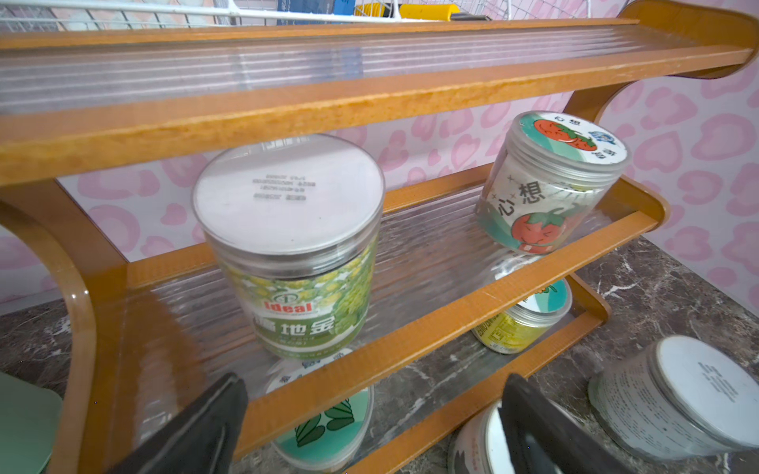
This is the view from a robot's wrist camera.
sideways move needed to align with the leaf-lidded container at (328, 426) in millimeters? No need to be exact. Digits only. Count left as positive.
30

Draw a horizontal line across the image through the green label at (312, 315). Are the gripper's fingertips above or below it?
below

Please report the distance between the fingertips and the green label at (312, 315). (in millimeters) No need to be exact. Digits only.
43

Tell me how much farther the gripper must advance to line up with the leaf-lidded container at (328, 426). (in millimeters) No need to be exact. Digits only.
48

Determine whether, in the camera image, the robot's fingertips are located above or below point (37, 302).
below

